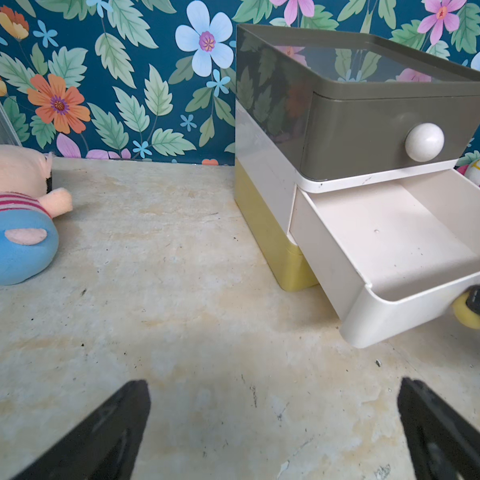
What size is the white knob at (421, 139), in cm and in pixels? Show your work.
Real size ~ 2.9 cm
Edge pixels: (412, 129), (437, 155)
Size in the image = sqrt((437 - 412)**2 + (155 - 129)**2) = 36 px
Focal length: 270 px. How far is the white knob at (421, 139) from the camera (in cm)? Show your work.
Depth = focal length * real size / size in the image = 270 * 2.9 / 36 = 21.8 cm
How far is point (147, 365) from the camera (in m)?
0.249
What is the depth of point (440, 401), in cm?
7.8
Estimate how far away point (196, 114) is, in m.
0.482
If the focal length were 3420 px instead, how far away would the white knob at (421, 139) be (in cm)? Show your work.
Depth = focal length * real size / size in the image = 3420 * 2.9 / 36 = 275.5 cm
